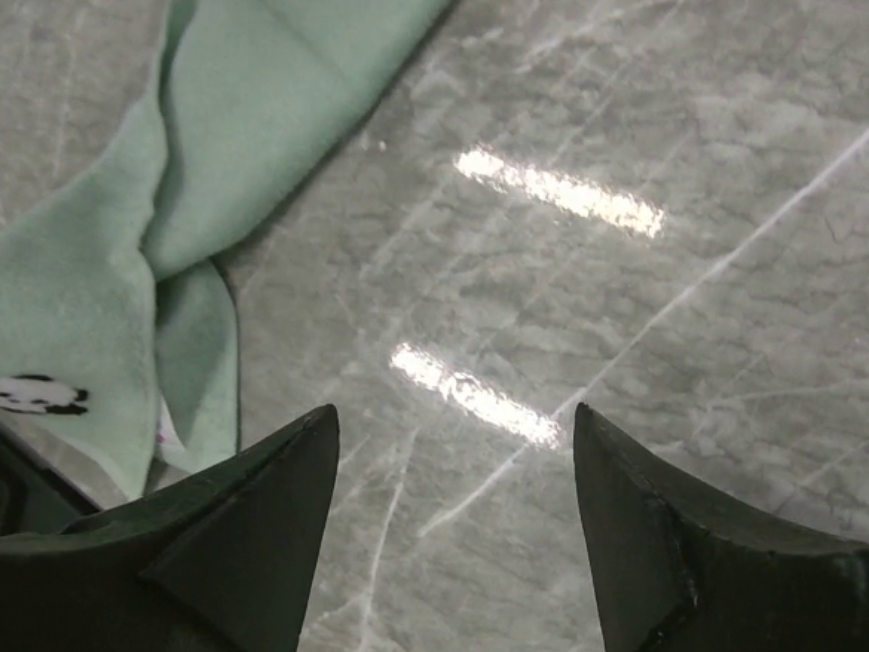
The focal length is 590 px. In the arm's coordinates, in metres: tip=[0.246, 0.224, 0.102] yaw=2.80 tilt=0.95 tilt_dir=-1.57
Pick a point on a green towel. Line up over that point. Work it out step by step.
Green towel: pixel (113, 327)
Spot straight below the gripper: (559, 397)
Gap right in the image ≈ -0.194 m
Gap up in the image ≈ 0.029 m
Image right, in the arm's axes = (cos(yaw), sin(yaw)) = (cos(2.80), sin(2.80)) = (-0.942, 0.335)
Image up, in the arm's axes = (-sin(yaw), cos(yaw)) = (-0.335, -0.942)
Move = gap right · image right + gap up · image up = -0.194 · (-0.942, 0.335) + 0.029 · (-0.335, -0.942) = (0.173, -0.092) m
Target = tip + move = (0.246, 0.224) + (0.173, -0.092) = (0.419, 0.132) m
Distance to move = √(0.173² + (-0.092)²) = 0.196 m
Lined up before moving (within 0.02 m)? 0.196 ≥ 0.02, so no
